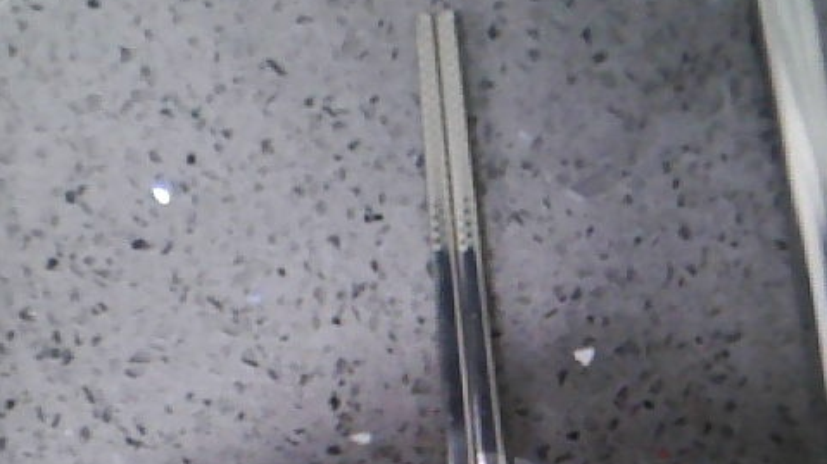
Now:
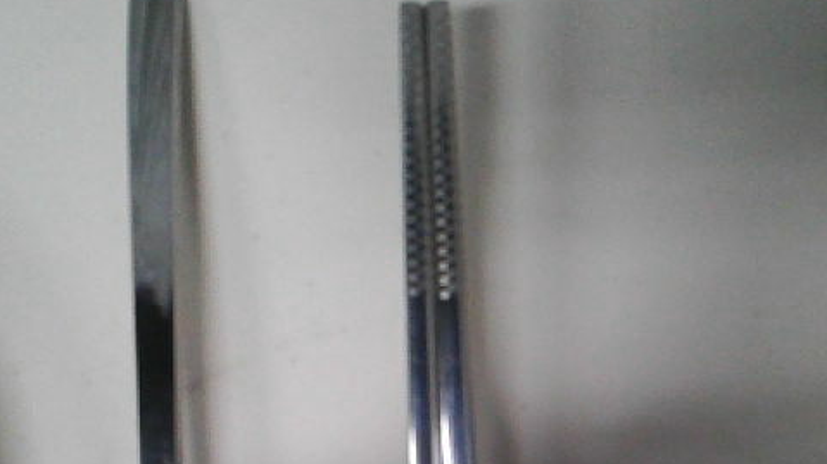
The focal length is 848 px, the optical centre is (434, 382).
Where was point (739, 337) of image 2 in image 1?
out of view
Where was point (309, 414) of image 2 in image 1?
out of view
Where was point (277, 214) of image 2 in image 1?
out of view
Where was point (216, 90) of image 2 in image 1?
out of view
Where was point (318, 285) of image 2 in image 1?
out of view
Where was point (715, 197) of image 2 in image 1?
out of view
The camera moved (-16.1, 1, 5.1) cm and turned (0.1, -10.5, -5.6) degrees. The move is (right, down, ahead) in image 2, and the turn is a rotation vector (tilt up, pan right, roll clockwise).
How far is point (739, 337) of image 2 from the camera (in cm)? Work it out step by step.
Match in image 1: out of view, so can't triangulate
Depth: about 12.5 cm
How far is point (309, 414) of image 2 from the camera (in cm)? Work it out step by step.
Match in image 1: out of view, so can't triangulate
Depth: about 13.9 cm
